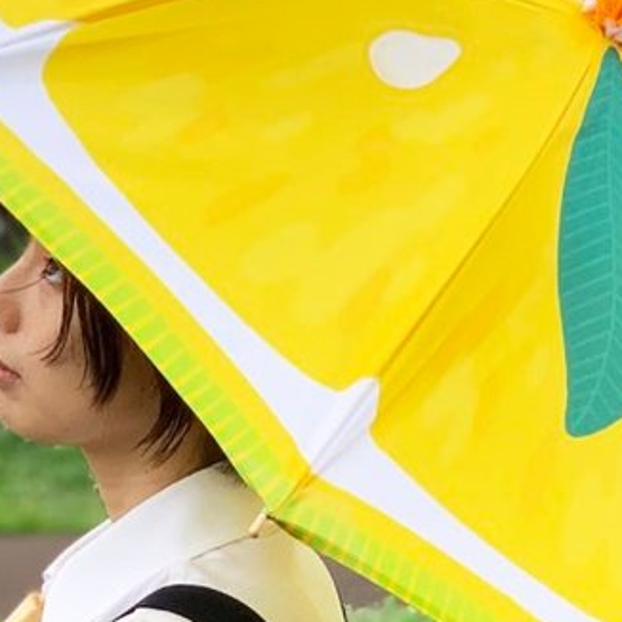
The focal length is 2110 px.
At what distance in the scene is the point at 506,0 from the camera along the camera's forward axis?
1976 millimetres

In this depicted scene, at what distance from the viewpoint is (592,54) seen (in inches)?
78.9

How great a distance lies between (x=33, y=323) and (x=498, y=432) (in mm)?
454

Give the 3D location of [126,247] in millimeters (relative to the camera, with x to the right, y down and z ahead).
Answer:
(-154, -54, 1773)

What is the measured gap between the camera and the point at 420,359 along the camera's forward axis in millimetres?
1834

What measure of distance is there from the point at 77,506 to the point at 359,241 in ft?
44.0

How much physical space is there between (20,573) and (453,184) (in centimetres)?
1060

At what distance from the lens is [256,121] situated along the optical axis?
6.10ft

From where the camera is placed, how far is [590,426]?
6.36ft

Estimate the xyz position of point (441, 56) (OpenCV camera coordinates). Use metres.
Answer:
(0.12, -0.23, 1.93)

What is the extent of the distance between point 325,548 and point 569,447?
0.32 metres

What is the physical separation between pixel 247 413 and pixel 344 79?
13.5 inches

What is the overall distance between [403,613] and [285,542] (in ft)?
24.4

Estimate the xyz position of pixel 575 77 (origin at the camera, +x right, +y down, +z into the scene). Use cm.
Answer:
(25, -22, 198)

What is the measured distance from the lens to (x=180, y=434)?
200 cm

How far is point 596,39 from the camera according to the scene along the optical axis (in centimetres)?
201

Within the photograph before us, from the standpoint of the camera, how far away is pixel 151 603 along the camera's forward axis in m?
1.82

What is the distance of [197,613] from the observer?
71.4 inches
